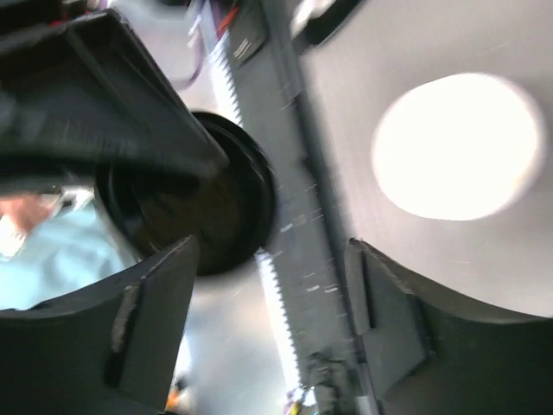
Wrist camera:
Not the pixel distance, the real one: how far is the spot at <381, 45> from the spot at <270, 194>? Give it in centimeters. Roughly is fine.

approx. 24 centimeters

Depth estimate for the spot at <381, 45>, please. Give it in centimeters. Roughly is fine.

approx. 33 centimeters

Tell me the distance between the camera and the spot at <174, 348>. Give it in centimeters. Roughly is fine.

approx. 12 centimeters

Looking at this photo, is the spot at <428, 181> or the spot at <270, 194> farther from where the picture was taken?

the spot at <428, 181>

Could you work out the distance between the spot at <163, 393> and the spot at <455, 392>? Give it in centimeters. Roughly is fine.

approx. 9 centimeters

Give the depth of the spot at <163, 393> relative to the camera. Give it in centimeters. Roughly is fine.

approx. 11 centimeters

